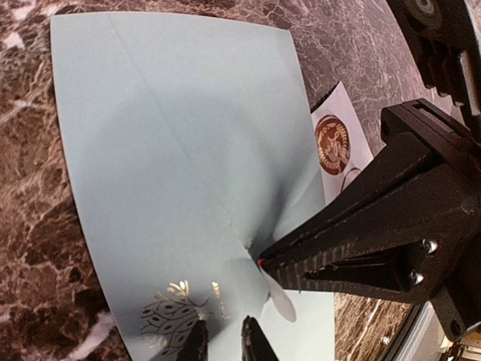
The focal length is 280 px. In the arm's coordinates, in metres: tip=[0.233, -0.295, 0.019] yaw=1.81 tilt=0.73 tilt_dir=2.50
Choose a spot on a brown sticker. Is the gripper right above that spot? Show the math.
Brown sticker: pixel (333, 139)
Where the gripper would land: (214, 322)
Gap right in the image ≈ 0.078 m
Gap up in the image ≈ 0.078 m
Image right, in the arm's axes = (cos(yaw), sin(yaw)) = (cos(1.81), sin(1.81)) = (-0.237, 0.972)
Image up, in the arm's axes = (-sin(yaw), cos(yaw)) = (-0.972, -0.237)
Move = gap right × image right + gap up × image up = 0.078 × (-0.237, 0.972) + 0.078 × (-0.972, -0.237) = (-0.094, 0.057) m
New position = tip + move = (0.233, -0.295) + (-0.094, 0.057) = (0.139, -0.238) m
Length of the move = √((-0.094)² + 0.057²) = 0.110 m
Lined up (within 0.02 m)? 0.110 ≥ 0.02, so no
